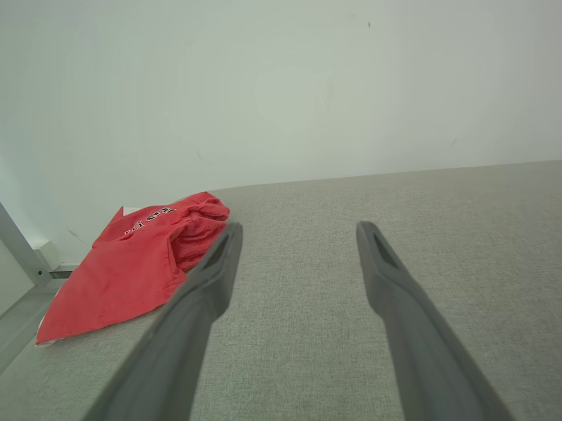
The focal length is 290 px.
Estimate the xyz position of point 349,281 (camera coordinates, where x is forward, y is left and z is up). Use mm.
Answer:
(266, -65, -68)

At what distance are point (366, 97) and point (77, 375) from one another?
0.636 meters

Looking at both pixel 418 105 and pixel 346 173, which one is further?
pixel 346 173

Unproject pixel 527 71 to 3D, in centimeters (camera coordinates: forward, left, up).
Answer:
(53.7, -49.4, 28.1)

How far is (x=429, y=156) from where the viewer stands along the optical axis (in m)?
0.636

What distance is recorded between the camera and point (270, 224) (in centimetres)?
38.3

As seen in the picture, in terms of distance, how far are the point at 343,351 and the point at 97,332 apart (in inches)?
9.33

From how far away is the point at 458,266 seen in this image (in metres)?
0.258

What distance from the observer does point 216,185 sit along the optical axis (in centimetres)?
72.8

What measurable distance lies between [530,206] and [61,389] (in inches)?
20.43

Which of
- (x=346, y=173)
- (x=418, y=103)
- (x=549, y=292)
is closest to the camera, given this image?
(x=549, y=292)

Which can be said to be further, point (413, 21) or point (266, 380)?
point (413, 21)

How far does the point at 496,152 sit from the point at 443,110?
165 mm

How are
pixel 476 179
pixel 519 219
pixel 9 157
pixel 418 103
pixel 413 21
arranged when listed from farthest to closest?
1. pixel 9 157
2. pixel 418 103
3. pixel 413 21
4. pixel 476 179
5. pixel 519 219

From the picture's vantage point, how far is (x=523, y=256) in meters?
0.254

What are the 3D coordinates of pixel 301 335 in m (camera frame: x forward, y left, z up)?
(0.230, -0.017, -0.104)

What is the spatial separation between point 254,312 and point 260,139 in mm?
484

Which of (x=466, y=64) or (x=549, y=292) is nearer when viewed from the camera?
(x=549, y=292)

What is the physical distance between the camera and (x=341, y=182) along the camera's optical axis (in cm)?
47.5

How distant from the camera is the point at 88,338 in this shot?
27.2cm

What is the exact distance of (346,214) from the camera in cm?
36.6

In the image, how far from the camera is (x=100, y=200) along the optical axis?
792mm

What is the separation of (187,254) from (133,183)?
530 mm
